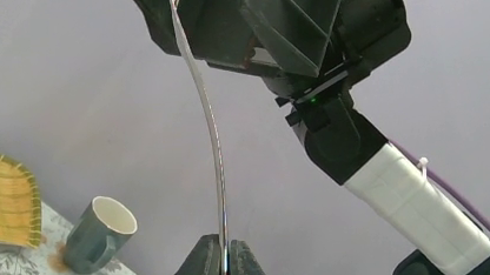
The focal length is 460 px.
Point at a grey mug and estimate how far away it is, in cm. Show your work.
Pixel: (97, 234)
Endpoints: (67, 266), (123, 205)
Size in pixels = √((123 − 67)² + (266 − 205)²) = 83 px
Physical size ≈ 13.0 cm
Distance = focal length × physical size ÷ size in pixels = 460 × 13.0 ÷ 83 = 72.0 cm
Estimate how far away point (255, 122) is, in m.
0.792
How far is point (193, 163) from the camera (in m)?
0.825
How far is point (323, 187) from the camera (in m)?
0.809
